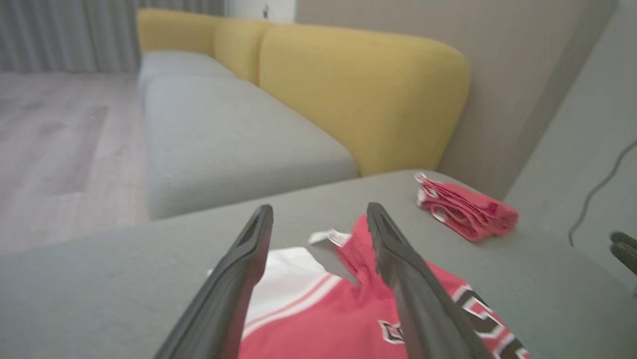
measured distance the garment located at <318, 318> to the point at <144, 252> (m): 0.242
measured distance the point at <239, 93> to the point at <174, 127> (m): 0.466
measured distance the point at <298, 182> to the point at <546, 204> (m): 0.749
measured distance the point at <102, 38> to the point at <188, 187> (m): 3.330
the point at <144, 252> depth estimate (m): 0.299
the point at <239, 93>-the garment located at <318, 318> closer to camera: garment located at <318, 318>
